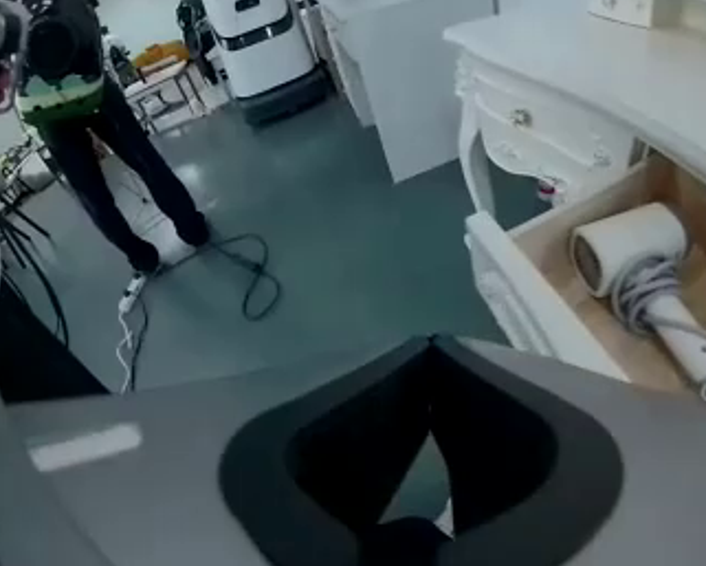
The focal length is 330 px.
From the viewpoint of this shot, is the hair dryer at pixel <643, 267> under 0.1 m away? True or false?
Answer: False.
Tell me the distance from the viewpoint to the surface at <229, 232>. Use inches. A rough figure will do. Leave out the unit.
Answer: 65
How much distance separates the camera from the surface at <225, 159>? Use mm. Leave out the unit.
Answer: 2172
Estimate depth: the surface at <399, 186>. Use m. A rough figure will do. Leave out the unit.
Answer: 1.46
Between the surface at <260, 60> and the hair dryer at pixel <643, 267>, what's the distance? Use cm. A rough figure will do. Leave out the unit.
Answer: 248
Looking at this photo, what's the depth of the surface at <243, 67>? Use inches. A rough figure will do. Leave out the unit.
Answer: 79
